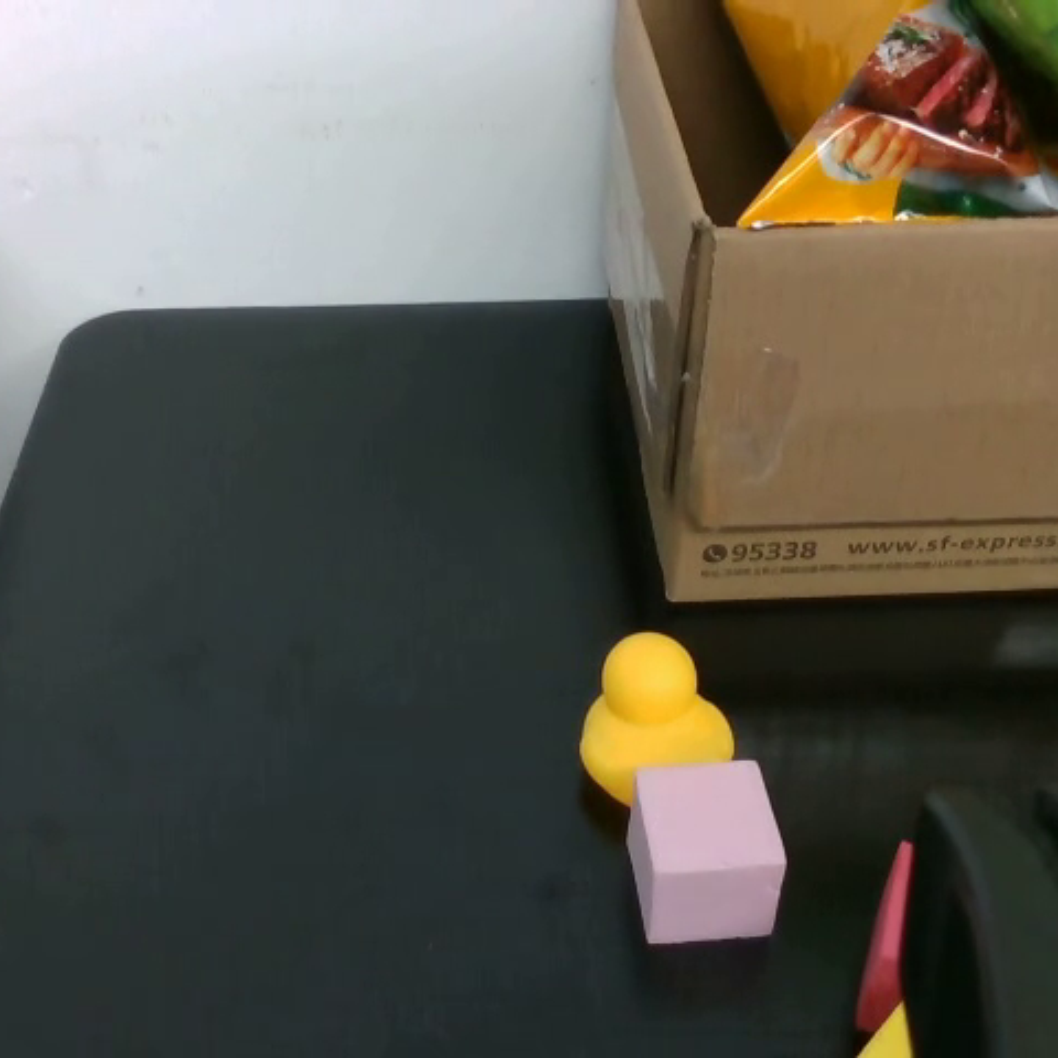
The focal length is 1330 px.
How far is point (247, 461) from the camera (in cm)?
55.5
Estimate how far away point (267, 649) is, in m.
0.470
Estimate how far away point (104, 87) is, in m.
0.577
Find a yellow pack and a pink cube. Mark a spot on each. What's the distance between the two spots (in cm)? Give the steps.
Yellow pack: pixel (884, 89), depth ≈ 39.6 cm
Pink cube: pixel (704, 832), depth ≈ 37.5 cm
Offset across the image ≈ 22.3 cm
Depth offset = 39.6 - 37.5 = 2.1 cm
Straight-line distance = √(offset across the image² + depth offset²) = √(22.3² + 2.1²) = 22.4 cm
